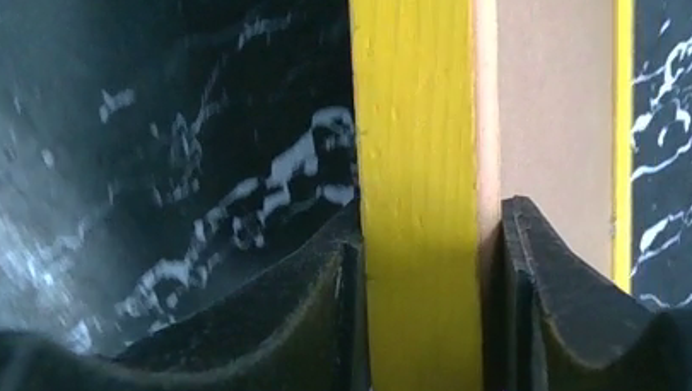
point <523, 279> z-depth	98 millimeters
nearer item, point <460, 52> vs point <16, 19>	point <460, 52>
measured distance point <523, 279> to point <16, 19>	282 millimeters
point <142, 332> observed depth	367 millimeters
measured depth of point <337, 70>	365 millimeters
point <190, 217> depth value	360 millimeters
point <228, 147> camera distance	358 millimeters
